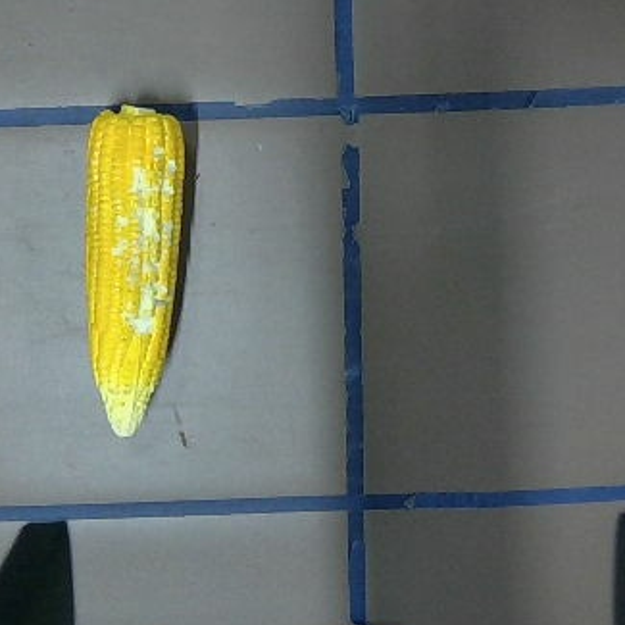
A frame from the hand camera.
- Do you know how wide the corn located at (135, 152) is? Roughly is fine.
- 5cm
